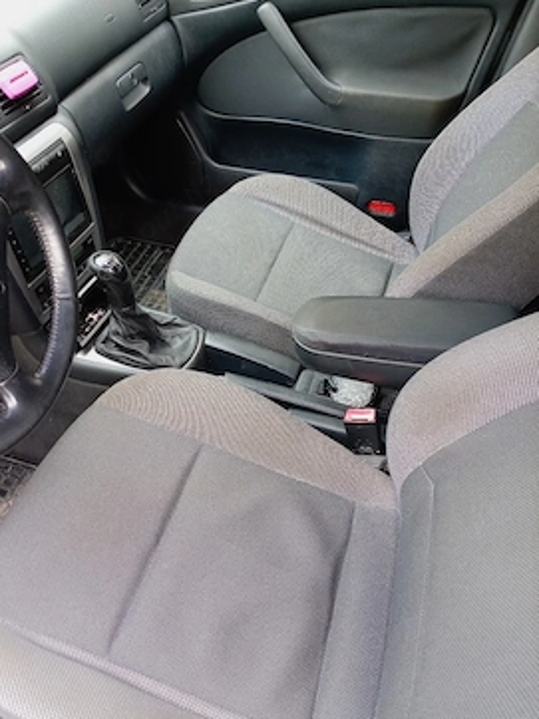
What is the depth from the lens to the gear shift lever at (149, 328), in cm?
97.0
